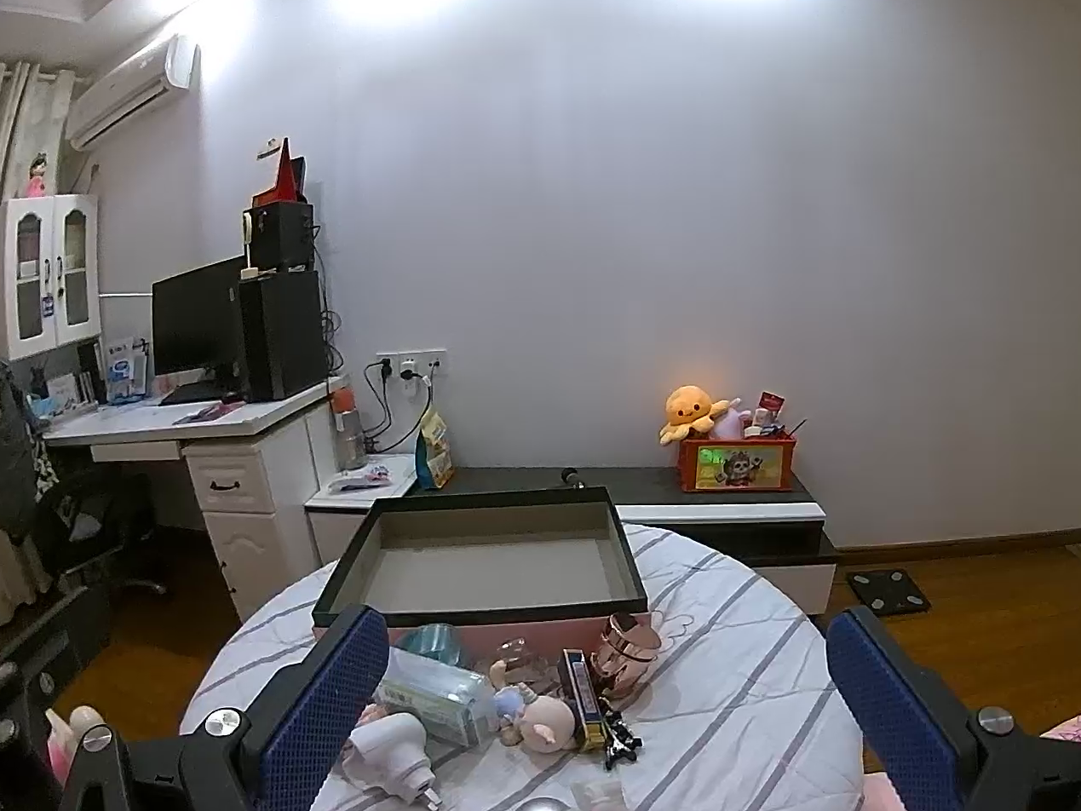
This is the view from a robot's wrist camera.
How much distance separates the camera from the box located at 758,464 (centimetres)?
about 145 cm
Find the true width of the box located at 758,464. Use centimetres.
about 16 cm
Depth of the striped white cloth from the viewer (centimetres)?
about 29 cm
